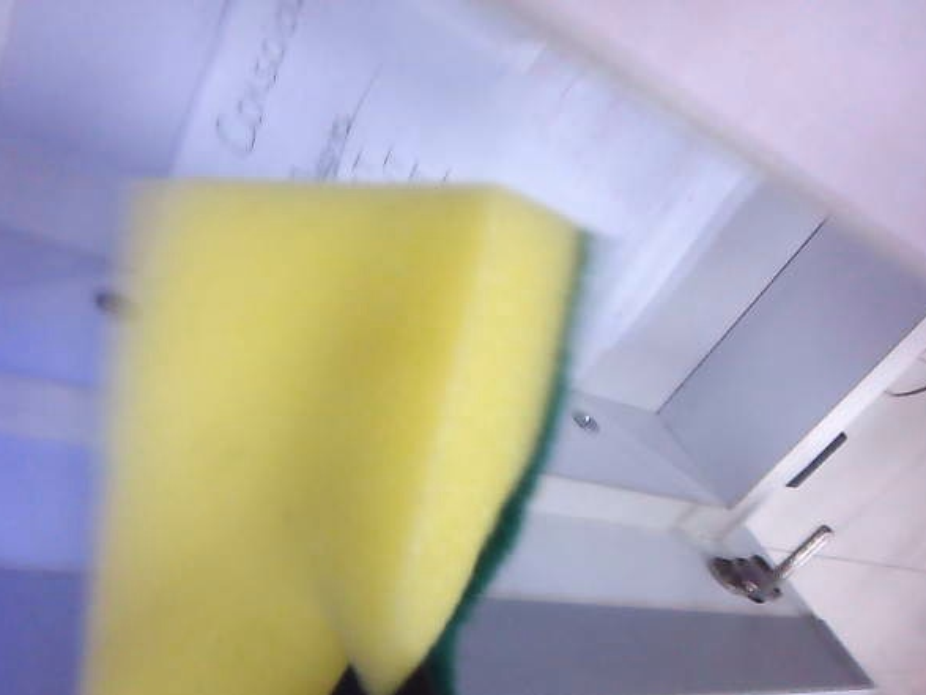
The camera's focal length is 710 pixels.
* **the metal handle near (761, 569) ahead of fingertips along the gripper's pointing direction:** 16 cm
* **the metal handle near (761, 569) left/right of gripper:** Right
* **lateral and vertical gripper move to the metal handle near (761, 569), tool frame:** Right by 14 cm and down by 15 cm
